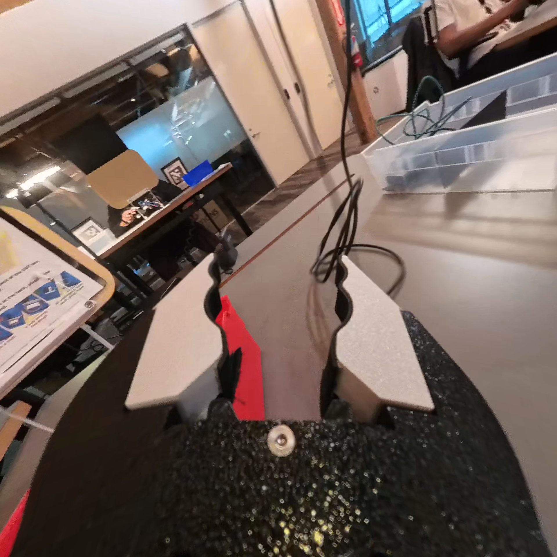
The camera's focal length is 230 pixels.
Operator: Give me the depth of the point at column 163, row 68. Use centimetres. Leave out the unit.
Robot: 316.0
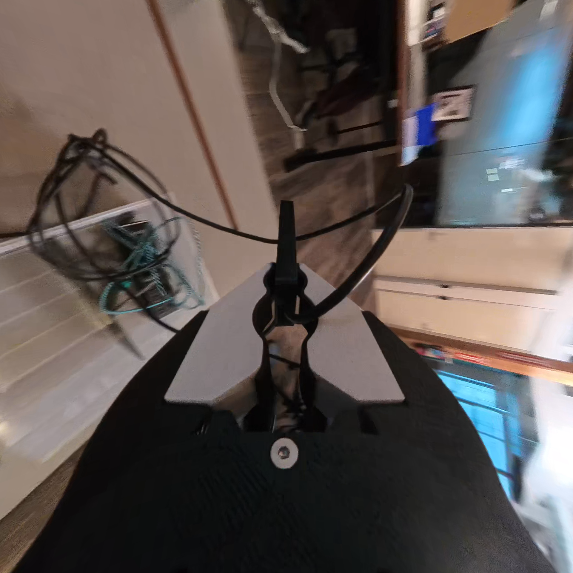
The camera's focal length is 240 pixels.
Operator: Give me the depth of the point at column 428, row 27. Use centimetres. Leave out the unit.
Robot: 132.1
